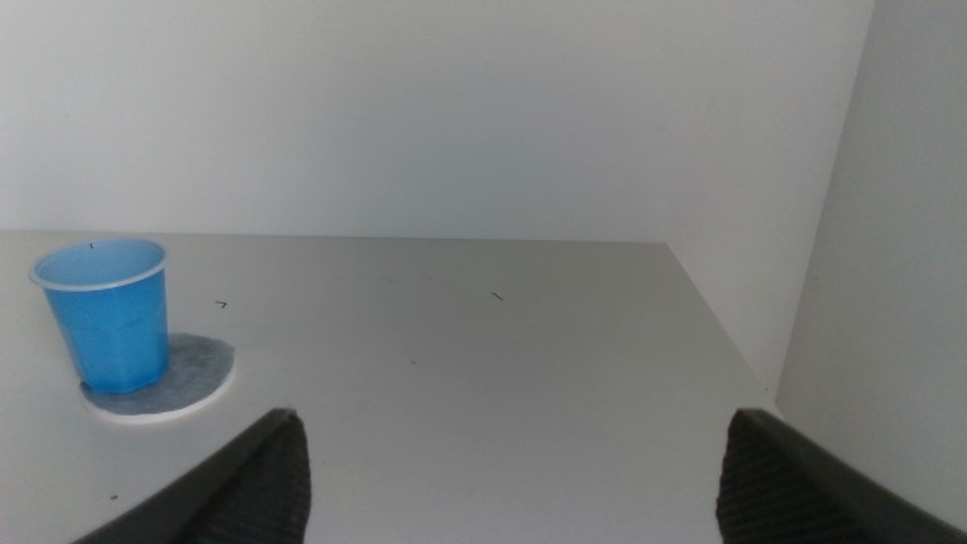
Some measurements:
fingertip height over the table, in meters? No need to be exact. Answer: 0.18 m
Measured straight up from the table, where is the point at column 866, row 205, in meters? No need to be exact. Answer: 0.07 m
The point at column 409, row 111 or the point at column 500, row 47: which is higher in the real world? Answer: the point at column 500, row 47
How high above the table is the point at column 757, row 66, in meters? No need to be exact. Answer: 0.17 m
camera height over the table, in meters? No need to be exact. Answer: 0.26 m
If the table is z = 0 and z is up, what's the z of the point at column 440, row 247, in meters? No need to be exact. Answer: 0.00 m
